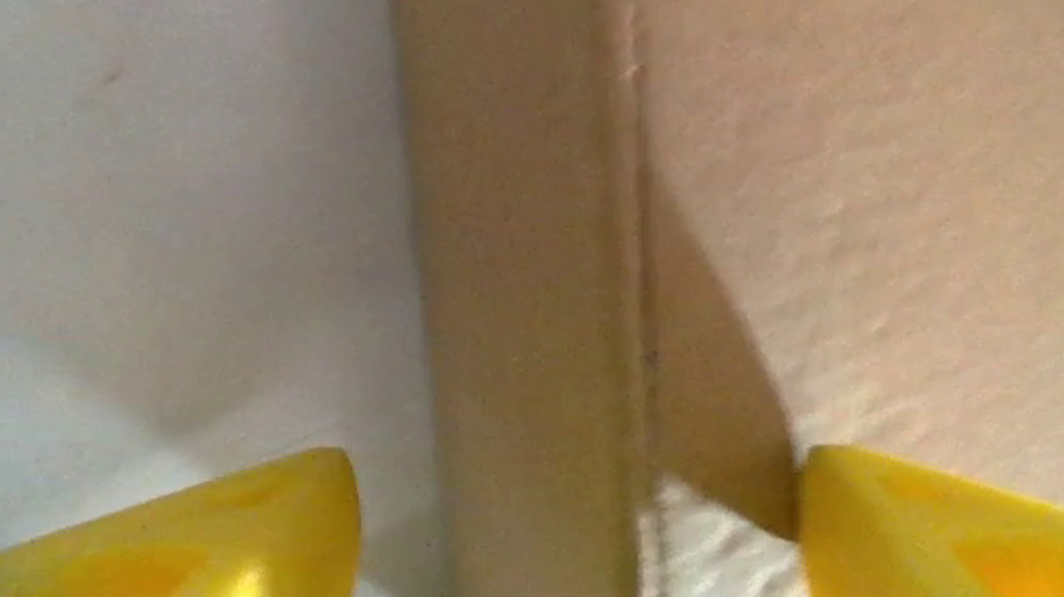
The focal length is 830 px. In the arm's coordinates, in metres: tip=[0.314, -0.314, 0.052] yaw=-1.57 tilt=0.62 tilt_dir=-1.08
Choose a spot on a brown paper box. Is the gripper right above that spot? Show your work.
Brown paper box: at (877, 98)
Going straight down, the gripper lands at: (576, 491)
Offset right in the image ≈ 0.034 m
Offset up in the image ≈ 0.043 m
Image right, in the arm's axes = (cos(yaw), sin(yaw)) = (cos(-1.57), sin(-1.57)) = (0.001, -1.000)
Image up, in the arm's axes = (-sin(yaw), cos(yaw)) = (1.000, 0.001)
Move = offset right × image right + offset up × image up = 0.034 × (0.001, -1.000) + 0.043 × (1.000, 0.001) = (0.043, -0.034) m
New position = tip + move = (0.314, -0.314) + (0.043, -0.034) = (0.357, -0.348) m
Distance to move = √(0.043² + (-0.034)²) = 0.055 m
Lined up (within 0.02 m)? 0.055 ≥ 0.02, so no
